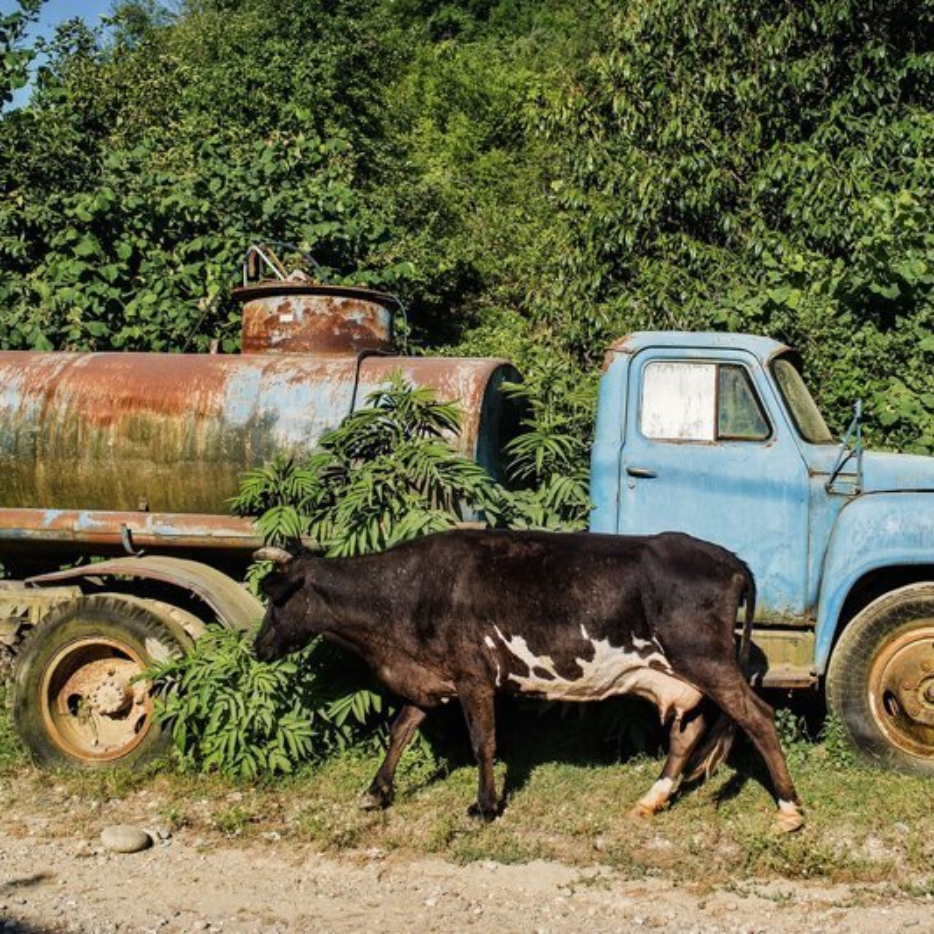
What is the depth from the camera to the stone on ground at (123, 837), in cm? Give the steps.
Edge pixels: (99, 839), (153, 839)
Actual span across the view ~ 26.1 cm
Span in pixels = 153 - 99 = 54 px
Focal length ~ 1250 px
Depth = focal length * actual span / span in pixels = 1250 * 26.1 / 54 = 604.2 cm
